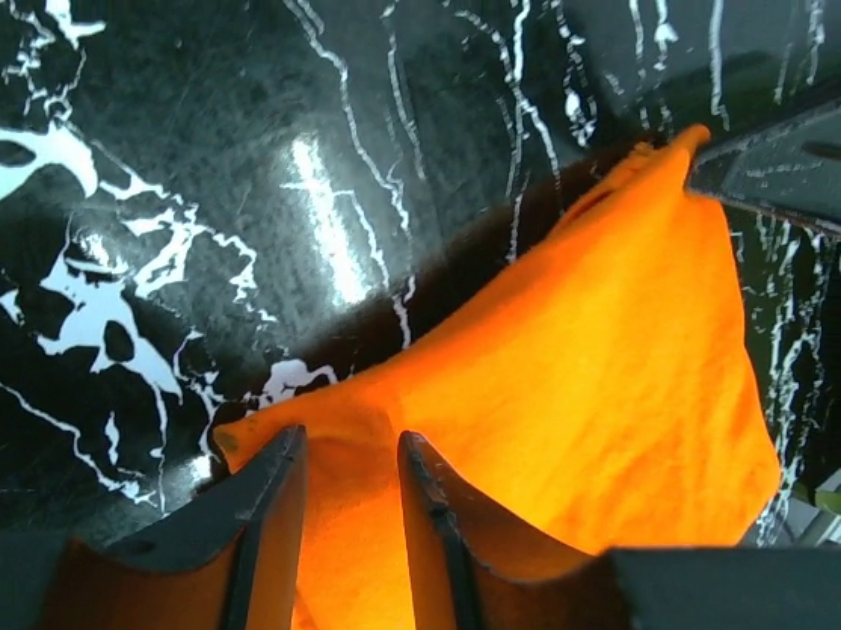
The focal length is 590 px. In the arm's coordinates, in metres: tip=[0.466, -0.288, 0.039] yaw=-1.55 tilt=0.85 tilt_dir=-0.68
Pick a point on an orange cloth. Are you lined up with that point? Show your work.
Orange cloth: pixel (588, 392)
Where the gripper would land if it went straight down: (344, 440)
Gap right in the picture ~ 0.096 m
Gap up in the picture ~ -0.002 m
Picture right, in the arm's axes = (cos(yaw), sin(yaw)) = (cos(-1.55), sin(-1.55)) = (0.021, -1.000)
Picture up, in the arm's axes = (-sin(yaw), cos(yaw)) = (1.000, 0.021)
Move = gap right * picture right + gap up * picture up = 0.096 * (0.021, -1.000) + (-0.002) * (1.000, 0.021) = (0.000, -0.096) m
Goal = tip + move = (0.466, -0.288) + (0.000, -0.096) = (0.466, -0.384) m
Distance to move = sqrt(0.000**2 + (-0.096)**2) = 0.096 m
Lined up (within 0.02 m)? 0.096 >= 0.02, so no
